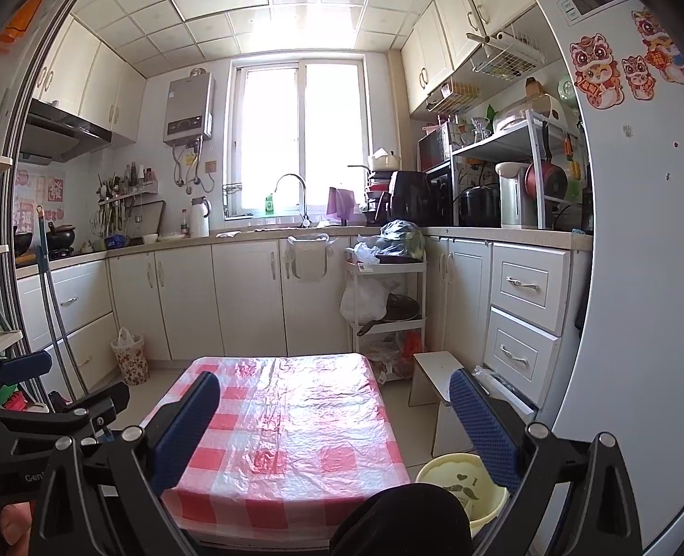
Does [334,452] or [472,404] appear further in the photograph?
[334,452]

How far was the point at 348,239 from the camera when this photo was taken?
4.803ft

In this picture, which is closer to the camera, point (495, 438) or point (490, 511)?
point (495, 438)

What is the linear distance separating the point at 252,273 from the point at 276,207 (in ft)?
2.343

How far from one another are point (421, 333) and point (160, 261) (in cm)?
146.6

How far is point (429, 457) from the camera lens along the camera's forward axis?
0.833 m

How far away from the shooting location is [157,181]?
1728 millimetres

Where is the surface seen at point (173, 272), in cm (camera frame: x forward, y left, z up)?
(137.5, 93.2, 4.5)

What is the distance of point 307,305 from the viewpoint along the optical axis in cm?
148.3

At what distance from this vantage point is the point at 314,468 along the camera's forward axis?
0.364 m

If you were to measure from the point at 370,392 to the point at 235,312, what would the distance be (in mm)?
1084

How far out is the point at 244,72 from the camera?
1.801 meters

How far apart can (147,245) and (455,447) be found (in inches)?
70.27

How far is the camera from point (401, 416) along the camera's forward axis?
1.097 meters

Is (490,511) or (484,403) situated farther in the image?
(490,511)

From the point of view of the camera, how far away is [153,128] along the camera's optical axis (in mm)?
1649

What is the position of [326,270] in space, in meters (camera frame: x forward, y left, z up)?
(1.398, 0.077, 0.039)
